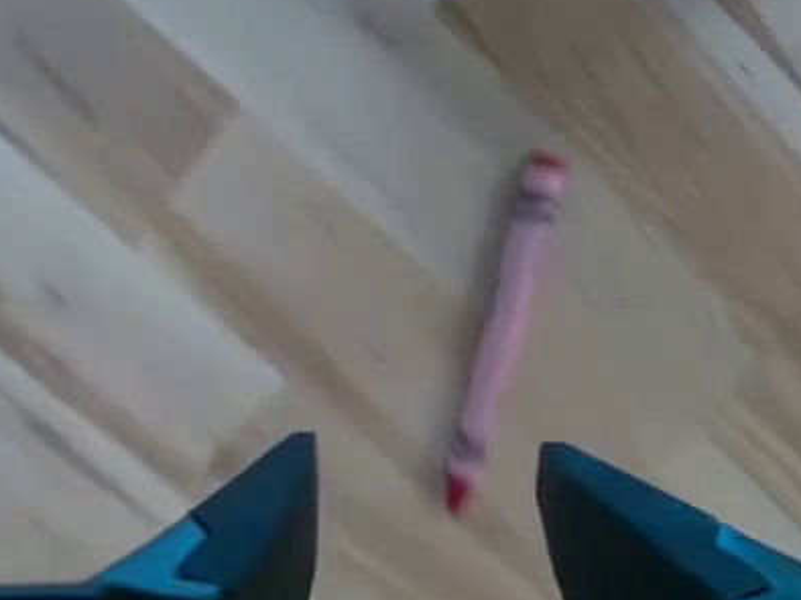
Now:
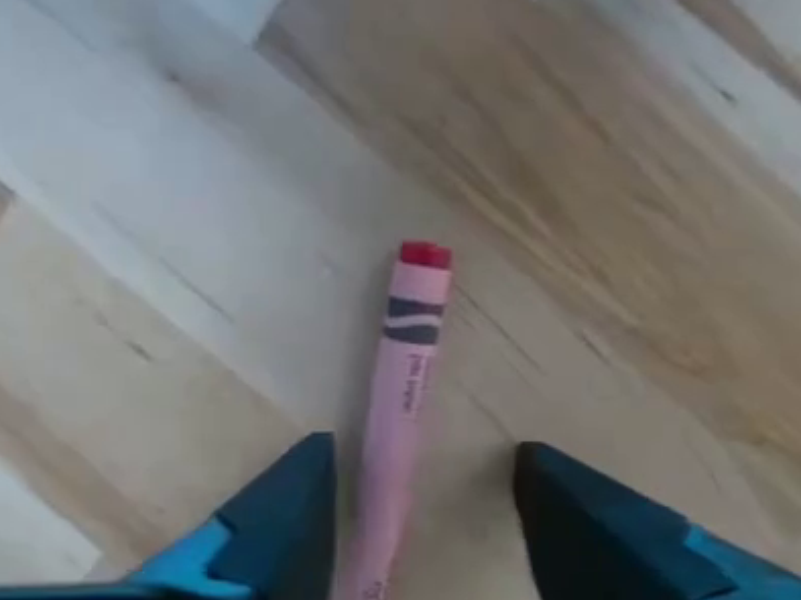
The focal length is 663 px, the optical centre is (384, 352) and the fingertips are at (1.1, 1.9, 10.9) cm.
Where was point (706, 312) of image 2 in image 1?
[722, 214]
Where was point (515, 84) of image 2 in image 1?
[607, 48]
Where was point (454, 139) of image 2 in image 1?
[564, 85]
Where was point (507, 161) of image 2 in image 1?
[598, 100]
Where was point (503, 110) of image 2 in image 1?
[599, 67]
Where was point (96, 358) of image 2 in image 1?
[293, 232]
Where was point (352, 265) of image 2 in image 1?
[487, 169]
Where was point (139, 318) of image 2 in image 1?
[327, 200]
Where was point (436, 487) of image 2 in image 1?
[539, 324]
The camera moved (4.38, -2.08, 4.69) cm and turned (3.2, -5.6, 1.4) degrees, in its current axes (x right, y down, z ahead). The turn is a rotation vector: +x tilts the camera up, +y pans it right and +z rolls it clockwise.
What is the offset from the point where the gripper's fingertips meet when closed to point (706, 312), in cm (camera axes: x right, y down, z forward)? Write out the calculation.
Same point in image 1: (722, 214)
Lens distortion: small
Corrected for the turn = (722, 214) rotated by (-3.2, 5.6, -1.4) degrees = (801, 236)
Disparity in x = 801 − 706 = 95 px
Pixels from centre = 801 − 384 = 417 px
Depth = (focal length × move right − pixels from centre × move ahead) / disparity = (663 × 4.38 − 417 × 4.69) / 95 = (2903.94 − 1955.73) / 95 = 948.21 / 95 = 10.0 cm
Right of the camera = (x − centre x) × depth / focal length = (706 − 384) × 10.0 / 663 = 4.9 cm
Down from the camera = (y − centre y) × depth / focal length = (312 − 352) × 10.0 / 663 = -0.6 cm
Offset = (right, down, depth) − fingertips = (4.9, -0.6, 10.0) − (1.1, 1.9, 10.9) = (3.8, -2.5, -0.9) cm
Between the fingers? no
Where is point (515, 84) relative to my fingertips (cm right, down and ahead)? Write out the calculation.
Same point in image 1: (607, 48)
Lens distortion: small
Corrected for the turn = (607, 48) rotated by (-3.2, 5.6, -1.4) degrees = (668, 75)
Disparity in x = 668 − 515 = 153 px
Pixels from centre = 668 − 384 = 284 px
Depth = (focal length × move right − pixels from centre × move ahead) / disparity = (663 × 4.38 − 284 × 4.69) / 153 = (2903.94 − 1331.96) / 153 = 1571.98 / 153 = 10.3 cm
Right of the camera = (x − centre x) × depth / focal length = (515 − 384) × 10.3 / 663 = 2.0 cm
Down from the camera = (y − centre y) × depth / focal length = (84 − 352) × 10.3 / 663 = -4.2 cm
Offset = (right, down, depth) − fingertips = (2.0, -4.2, 10.3) − (1.1, 1.9, 10.9) = (0.9, -6.1, -0.6) cm
Between the fingers? no
